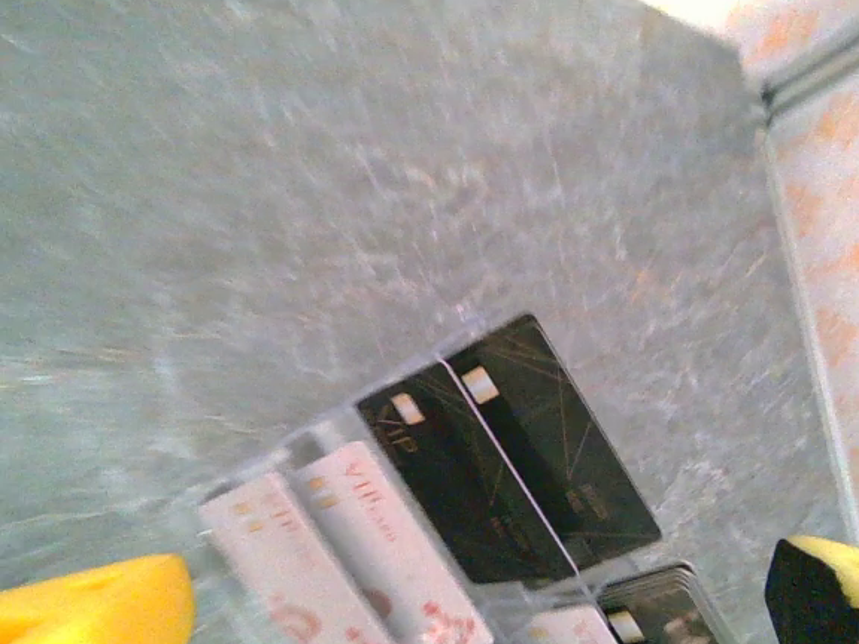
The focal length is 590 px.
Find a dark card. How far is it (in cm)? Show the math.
Position in the image: (528, 401)
Endpoints: (489, 336), (619, 555)
Span in the image = √((619 − 489)² + (555 − 336)²) = 255 px
Physical span ≈ 8.8 cm
Distance = focal length × physical span ÷ span in the image = 590 × 8.8 ÷ 255 = 20.4 cm
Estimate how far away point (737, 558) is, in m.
0.393
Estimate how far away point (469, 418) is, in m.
0.189
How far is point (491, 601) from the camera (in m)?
0.214
